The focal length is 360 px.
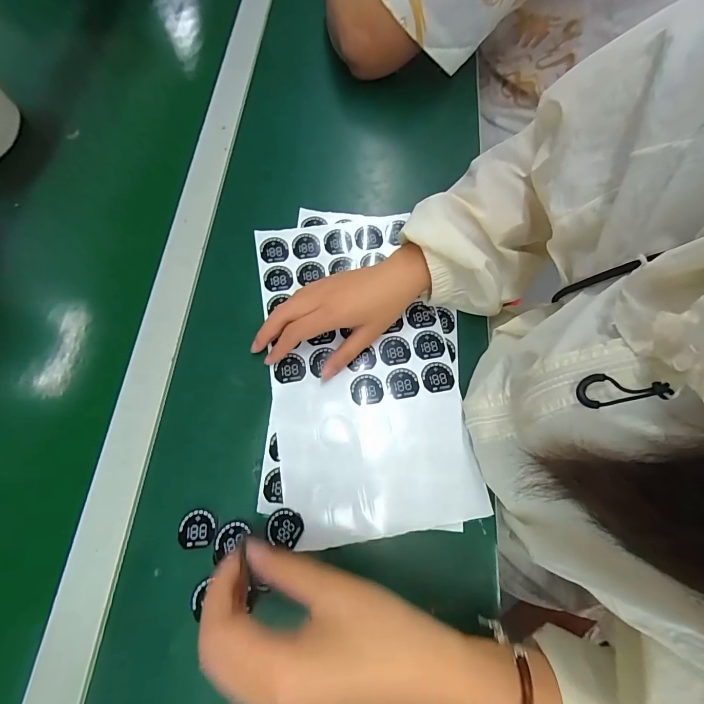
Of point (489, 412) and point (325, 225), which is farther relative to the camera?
point (325, 225)

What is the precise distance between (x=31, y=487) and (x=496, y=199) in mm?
827

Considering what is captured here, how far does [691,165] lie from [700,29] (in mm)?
75

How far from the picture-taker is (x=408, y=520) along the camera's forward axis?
29.8 cm

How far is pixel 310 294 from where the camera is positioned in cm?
33.0

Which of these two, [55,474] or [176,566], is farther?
[55,474]

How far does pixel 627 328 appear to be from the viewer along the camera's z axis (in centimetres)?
20.2

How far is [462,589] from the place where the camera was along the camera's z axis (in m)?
0.288

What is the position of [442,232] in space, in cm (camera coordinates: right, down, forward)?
(7.8, -10.4, 31.7)

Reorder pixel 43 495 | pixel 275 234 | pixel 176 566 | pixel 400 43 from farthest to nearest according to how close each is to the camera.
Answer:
pixel 43 495
pixel 400 43
pixel 275 234
pixel 176 566

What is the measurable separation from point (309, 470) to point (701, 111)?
1.108 ft

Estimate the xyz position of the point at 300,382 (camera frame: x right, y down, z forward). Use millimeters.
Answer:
(-48, 28, 338)

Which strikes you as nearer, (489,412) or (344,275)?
(489,412)

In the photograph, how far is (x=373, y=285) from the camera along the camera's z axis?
0.326 meters

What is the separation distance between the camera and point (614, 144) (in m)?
0.243

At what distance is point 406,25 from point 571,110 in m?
0.244

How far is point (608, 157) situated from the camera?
0.810 feet

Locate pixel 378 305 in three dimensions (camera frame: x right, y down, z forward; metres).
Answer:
(0.024, -0.042, 0.326)

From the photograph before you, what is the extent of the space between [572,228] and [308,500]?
294 millimetres

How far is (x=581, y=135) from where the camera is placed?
0.254 meters

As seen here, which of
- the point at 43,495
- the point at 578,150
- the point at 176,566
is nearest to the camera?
the point at 578,150

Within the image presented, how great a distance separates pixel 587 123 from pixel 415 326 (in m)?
0.198

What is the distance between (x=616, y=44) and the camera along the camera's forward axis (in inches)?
10.13
